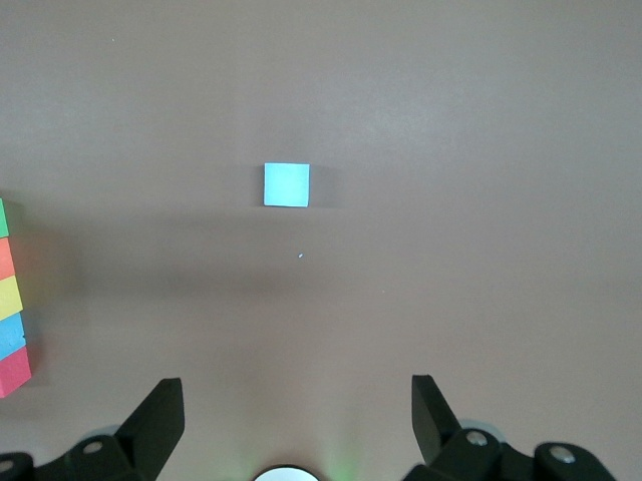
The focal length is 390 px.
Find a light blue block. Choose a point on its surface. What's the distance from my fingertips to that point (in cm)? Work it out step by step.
Where the fingertips would meet: pixel (297, 383), depth ~ 16.4 cm
Light blue block: pixel (286, 179), depth ~ 53.4 cm
Forward = object depth - fingertip depth = 53.4 - 16.4 = 37.0 cm
Right of the fingertips ~ -4.0 cm
Down from the fingertips ~ -14.5 cm
Distance = sqrt(forward**2 + right**2 + down**2) = sqrt(37.0**2 + (-4.0)**2 + (-14.5)**2) = 39.9 cm
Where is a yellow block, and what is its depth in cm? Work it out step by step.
Position in the image: (10, 296)
Edge pixels: (11, 277), (11, 315)
Span in the image = 315 - 277 = 38 px
Physical span ~ 6.0 cm
Distance = focal length * physical span / span in the image = 390 * 6.0 / 38 = 61.6 cm
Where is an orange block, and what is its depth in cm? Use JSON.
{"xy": [7, 271], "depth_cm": 60.2}
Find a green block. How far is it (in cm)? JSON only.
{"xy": [3, 215], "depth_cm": 59.3}
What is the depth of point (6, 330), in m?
0.600
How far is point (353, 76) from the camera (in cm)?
56.2
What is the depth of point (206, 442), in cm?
68.5
